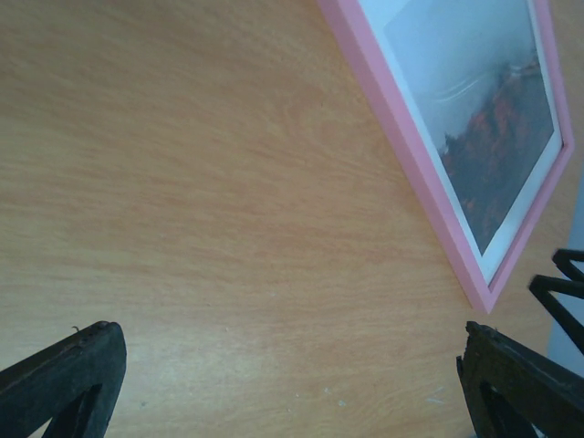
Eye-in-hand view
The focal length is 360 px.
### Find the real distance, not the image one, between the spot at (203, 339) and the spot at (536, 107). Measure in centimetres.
52.6 centimetres.

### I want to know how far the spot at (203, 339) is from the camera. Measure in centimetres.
24.8 centimetres.

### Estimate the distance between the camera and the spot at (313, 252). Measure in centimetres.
29.8 centimetres.

